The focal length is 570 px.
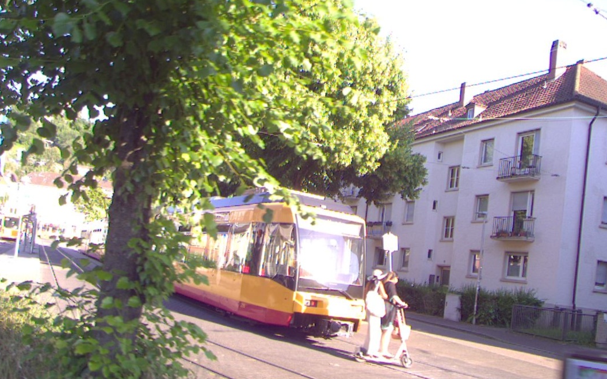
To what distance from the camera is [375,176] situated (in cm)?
2580

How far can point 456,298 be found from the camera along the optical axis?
24801mm

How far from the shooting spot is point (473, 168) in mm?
31526

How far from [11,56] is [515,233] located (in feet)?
86.2

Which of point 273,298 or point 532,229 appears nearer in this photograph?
point 273,298

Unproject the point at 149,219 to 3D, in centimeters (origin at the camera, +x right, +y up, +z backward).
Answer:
(-132, -25, -485)

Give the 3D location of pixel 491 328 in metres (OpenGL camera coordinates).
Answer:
(7.65, -5.44, -22.74)

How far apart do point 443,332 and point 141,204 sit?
16.9 meters

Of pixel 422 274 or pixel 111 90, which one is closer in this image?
pixel 111 90

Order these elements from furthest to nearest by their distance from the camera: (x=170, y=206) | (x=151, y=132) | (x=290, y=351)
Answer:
1. (x=290, y=351)
2. (x=170, y=206)
3. (x=151, y=132)

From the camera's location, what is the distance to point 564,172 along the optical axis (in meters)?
26.0

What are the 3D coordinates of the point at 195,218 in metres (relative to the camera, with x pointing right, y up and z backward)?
(-1.04, -0.27, -5.45)

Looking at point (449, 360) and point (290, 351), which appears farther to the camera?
point (449, 360)

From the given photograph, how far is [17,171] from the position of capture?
13.3 feet

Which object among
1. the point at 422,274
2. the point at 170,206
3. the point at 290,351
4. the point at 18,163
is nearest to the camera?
the point at 18,163

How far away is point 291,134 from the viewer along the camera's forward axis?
5.54 meters

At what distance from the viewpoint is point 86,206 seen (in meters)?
5.33

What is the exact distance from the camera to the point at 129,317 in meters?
4.63

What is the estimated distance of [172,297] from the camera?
4619mm

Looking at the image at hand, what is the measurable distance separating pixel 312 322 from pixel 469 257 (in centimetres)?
1982

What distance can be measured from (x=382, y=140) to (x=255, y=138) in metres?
14.9

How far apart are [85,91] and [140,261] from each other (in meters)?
1.40

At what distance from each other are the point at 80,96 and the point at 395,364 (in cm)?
858
